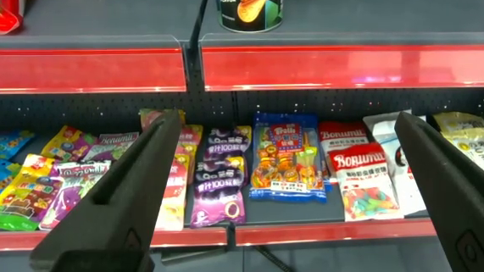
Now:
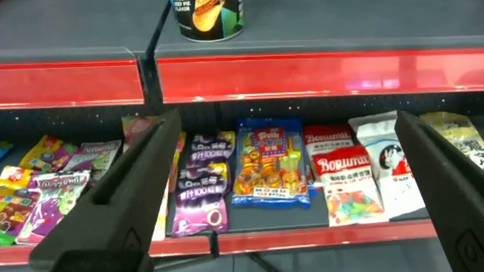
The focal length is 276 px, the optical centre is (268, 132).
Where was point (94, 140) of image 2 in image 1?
[112, 131]
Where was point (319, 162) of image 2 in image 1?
[335, 158]
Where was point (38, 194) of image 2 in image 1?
[60, 182]
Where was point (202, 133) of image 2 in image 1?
[218, 127]
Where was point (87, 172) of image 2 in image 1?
[108, 162]
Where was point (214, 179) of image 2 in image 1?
[231, 172]
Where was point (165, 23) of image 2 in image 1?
[205, 13]
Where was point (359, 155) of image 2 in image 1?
[375, 152]
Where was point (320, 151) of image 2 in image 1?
[336, 147]
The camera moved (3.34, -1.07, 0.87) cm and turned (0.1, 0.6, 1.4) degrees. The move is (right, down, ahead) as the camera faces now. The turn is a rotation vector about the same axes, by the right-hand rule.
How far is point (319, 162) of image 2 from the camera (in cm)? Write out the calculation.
In image 1: (335, 158)
Lens distortion: small
With the camera's turn undone = (335, 158) rotated by (-0.1, -0.6, -1.4) degrees = (333, 157)
Disparity in x = 333 − 319 = 14 px
Pixels from centre = 333 − 268 = 65 px
Depth = (focal length × move right − pixels from centre × move ahead) / disparity = (276 × 3.34 − 65 × 0.87) / 14 = (921.84 − 56.55) / 14 = 865.29 / 14 = 61.8 cm
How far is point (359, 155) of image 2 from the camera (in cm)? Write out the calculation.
In image 1: (375, 152)
Lens distortion: small
With the camera's turn undone = (375, 152) rotated by (-0.1, -0.6, -1.4) degrees = (372, 150)
Disparity in x = 372 − 359 = 13 px
Pixels from centre = 372 − 268 = 104 px
Depth = (focal length × move right − pixels from centre × move ahead) / disparity = (276 × 3.34 − 104 × 0.87) / 13 = (921.84 − 90.48) / 13 = 831.36 / 13 = 64.0 cm
